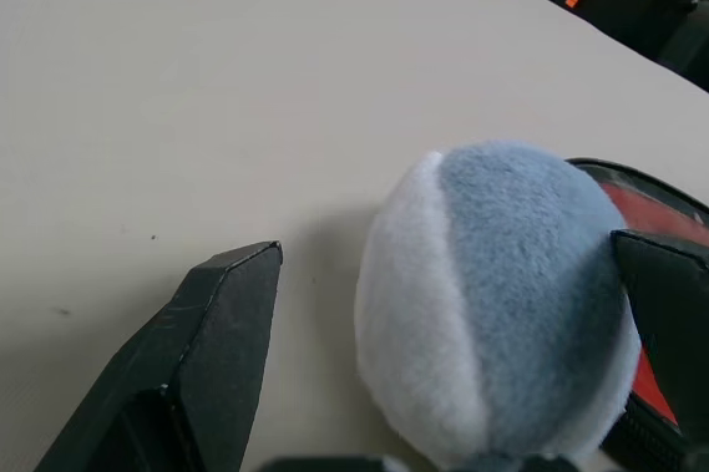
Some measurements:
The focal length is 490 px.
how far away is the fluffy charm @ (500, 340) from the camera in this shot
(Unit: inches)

3.4 inches

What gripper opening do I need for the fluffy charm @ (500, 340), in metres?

0.055 metres

